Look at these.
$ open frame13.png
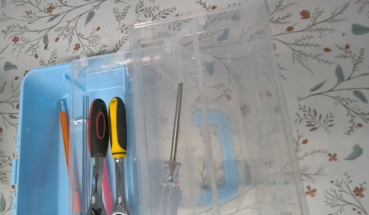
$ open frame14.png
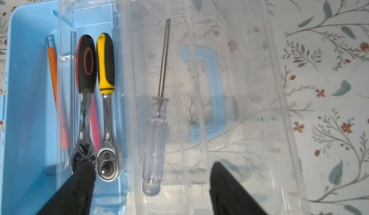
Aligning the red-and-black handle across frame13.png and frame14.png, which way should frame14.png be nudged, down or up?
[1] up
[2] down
2
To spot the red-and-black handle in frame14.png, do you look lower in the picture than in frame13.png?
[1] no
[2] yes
1
